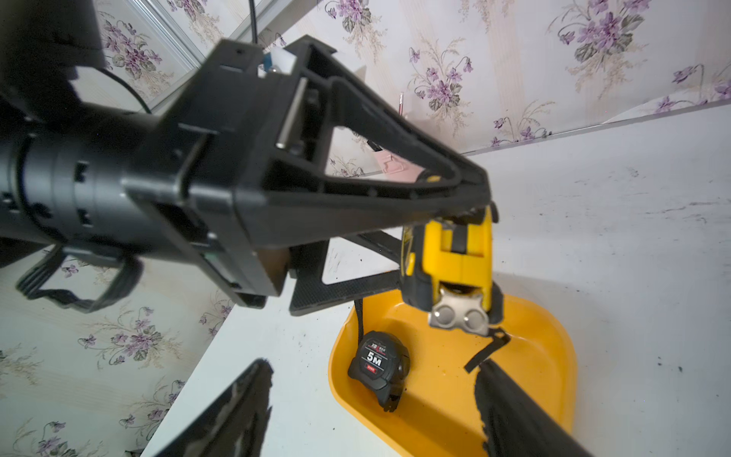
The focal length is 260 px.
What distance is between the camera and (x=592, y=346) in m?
0.254

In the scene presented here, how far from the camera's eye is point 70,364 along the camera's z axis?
18.59 inches

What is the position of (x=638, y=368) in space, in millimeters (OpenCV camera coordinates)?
(243, 119, 230)

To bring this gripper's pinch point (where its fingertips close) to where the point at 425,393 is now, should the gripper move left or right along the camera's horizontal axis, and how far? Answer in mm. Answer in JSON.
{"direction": "right", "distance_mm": 68}

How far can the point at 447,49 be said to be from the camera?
436 mm

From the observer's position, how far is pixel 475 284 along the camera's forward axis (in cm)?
9.4

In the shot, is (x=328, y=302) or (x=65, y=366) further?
(x=65, y=366)

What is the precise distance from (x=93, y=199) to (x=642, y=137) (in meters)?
0.558

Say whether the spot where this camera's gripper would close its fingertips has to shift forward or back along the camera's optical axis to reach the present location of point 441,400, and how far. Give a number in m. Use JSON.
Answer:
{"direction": "forward", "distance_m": 0.195}

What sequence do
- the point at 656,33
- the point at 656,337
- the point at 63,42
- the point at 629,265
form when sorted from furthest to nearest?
the point at 656,33 → the point at 629,265 → the point at 656,337 → the point at 63,42

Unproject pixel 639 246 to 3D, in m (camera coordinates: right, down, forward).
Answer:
(0.301, 0.020, 0.283)

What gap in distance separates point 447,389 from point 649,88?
491 millimetres

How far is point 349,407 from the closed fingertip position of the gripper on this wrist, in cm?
22.3

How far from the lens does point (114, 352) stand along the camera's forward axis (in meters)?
0.518

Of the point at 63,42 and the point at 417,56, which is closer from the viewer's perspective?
the point at 63,42

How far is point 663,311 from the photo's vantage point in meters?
0.243

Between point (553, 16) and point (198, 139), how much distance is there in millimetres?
492

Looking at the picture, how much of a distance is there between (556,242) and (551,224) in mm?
28

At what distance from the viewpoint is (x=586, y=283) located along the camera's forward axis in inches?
11.35

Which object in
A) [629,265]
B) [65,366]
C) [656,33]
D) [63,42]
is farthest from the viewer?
[65,366]

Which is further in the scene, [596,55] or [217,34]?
[217,34]

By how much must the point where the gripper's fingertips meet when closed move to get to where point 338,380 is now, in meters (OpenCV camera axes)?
(-0.036, 0.124, 0.218)

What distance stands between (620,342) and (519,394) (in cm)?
27.0

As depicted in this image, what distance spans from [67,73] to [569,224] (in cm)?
45.0

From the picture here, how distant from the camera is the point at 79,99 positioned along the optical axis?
0.318 ft

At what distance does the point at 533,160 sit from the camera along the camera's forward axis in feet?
1.409

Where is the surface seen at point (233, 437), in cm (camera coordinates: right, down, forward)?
(-3.7, 5.4, 7.1)
